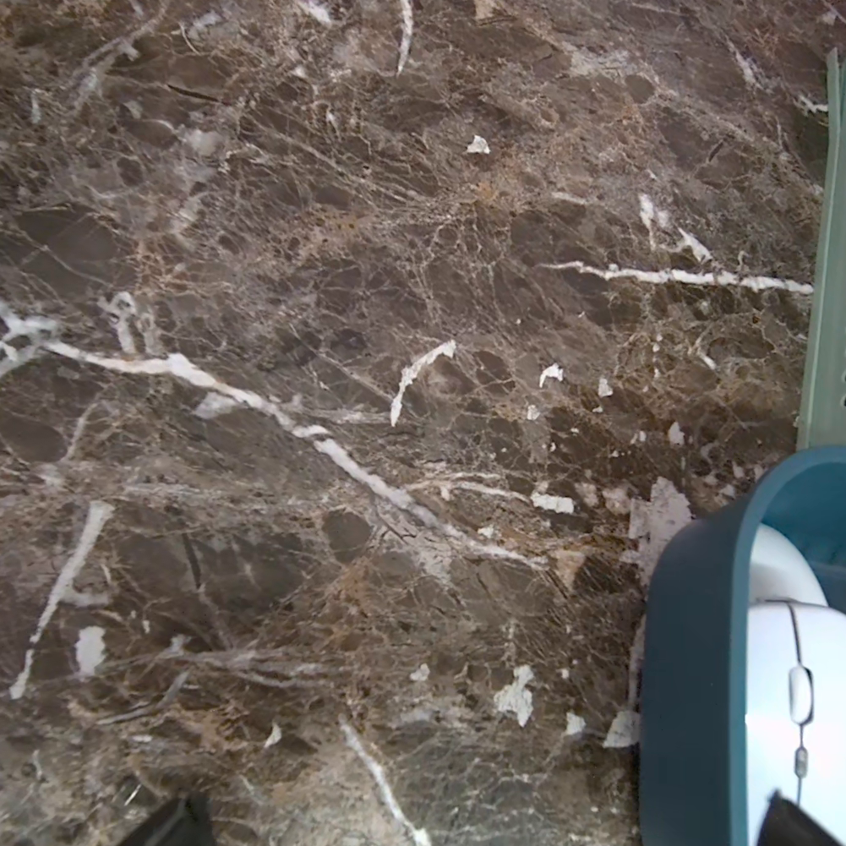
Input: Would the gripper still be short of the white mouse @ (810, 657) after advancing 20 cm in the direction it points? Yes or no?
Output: No.
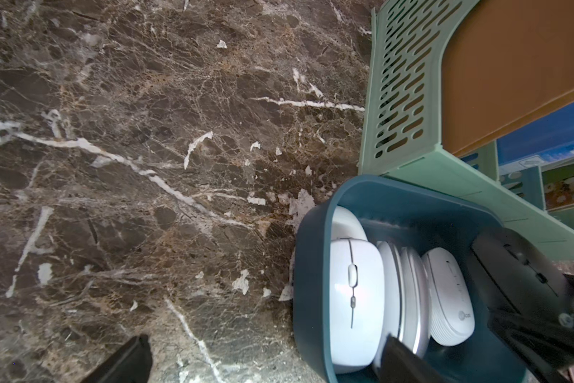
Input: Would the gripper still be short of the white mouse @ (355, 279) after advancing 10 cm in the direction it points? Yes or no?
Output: No.
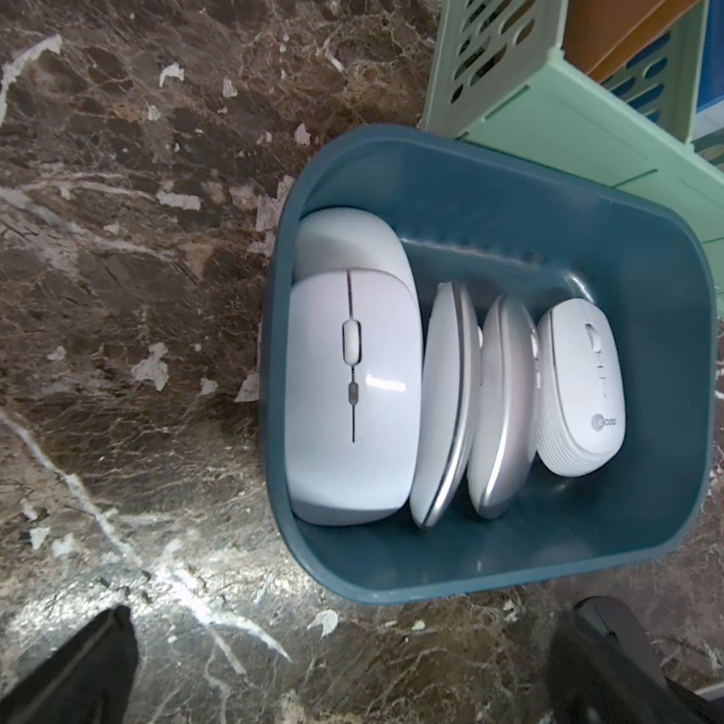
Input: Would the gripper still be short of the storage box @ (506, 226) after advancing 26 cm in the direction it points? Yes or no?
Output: No.
